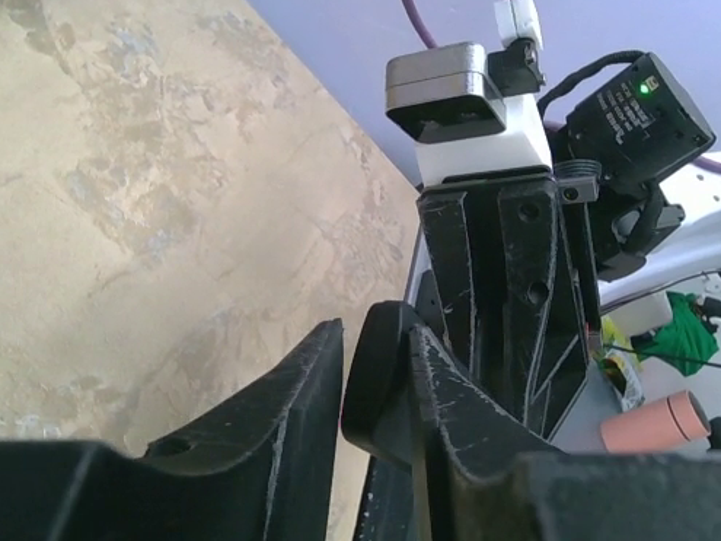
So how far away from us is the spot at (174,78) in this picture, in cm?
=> 49.1 cm.
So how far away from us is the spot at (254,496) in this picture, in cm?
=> 7.0 cm.
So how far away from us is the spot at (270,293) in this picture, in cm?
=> 45.7 cm.
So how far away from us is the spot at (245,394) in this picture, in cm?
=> 10.0 cm.
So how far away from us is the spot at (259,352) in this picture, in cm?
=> 42.1 cm.
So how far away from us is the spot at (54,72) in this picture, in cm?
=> 40.0 cm.
